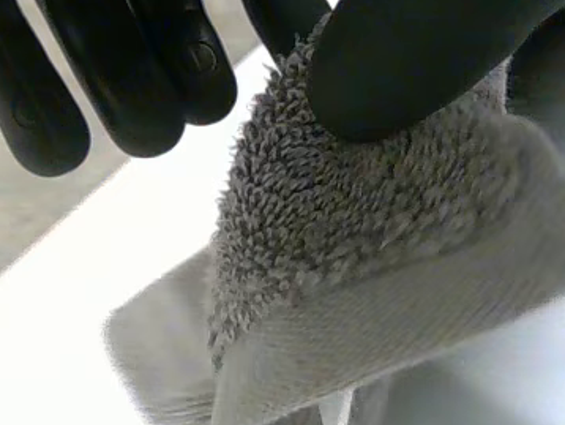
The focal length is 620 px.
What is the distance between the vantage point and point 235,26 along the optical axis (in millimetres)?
749

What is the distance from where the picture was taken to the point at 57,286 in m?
0.557

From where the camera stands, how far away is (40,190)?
2.287 ft

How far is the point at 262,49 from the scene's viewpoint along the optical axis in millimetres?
744

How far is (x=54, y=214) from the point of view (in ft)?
2.332

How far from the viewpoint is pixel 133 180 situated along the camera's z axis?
656 millimetres

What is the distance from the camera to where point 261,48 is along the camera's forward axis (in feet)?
2.476

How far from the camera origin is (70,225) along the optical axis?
2.232ft
